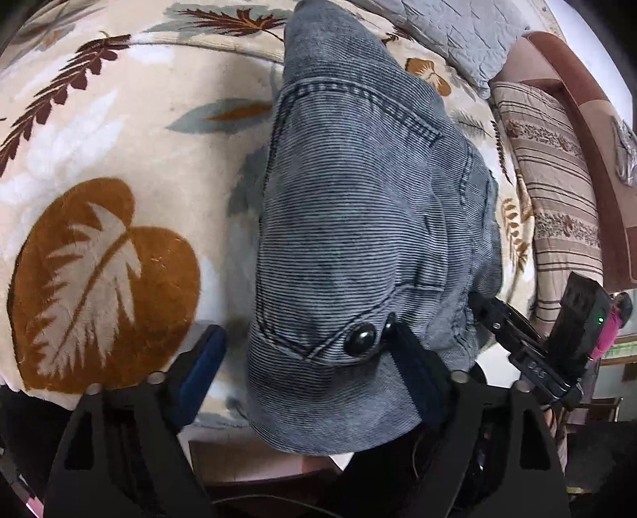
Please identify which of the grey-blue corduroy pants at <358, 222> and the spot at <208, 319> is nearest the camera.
The grey-blue corduroy pants at <358, 222>

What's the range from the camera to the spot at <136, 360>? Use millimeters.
95 millimeters

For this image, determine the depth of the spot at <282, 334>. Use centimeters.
8.4 centimeters

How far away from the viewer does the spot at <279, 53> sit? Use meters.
0.162 meters

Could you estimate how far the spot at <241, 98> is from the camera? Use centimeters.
13.9 centimeters

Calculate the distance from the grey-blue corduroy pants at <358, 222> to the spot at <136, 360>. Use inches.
4.8 inches

